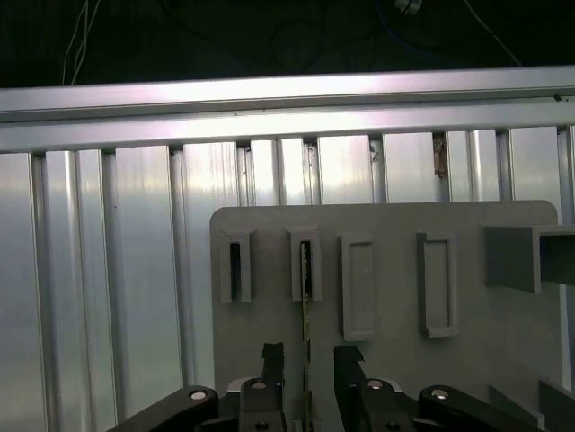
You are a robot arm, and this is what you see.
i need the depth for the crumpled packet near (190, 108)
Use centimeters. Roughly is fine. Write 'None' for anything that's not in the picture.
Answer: None
the depth at the grey fixture plate near (503, 342), in centimeters? Roughly is fine. Write 'None' for anything that's not in the picture.
Answer: Roughly 21 centimeters from the viewpoint.
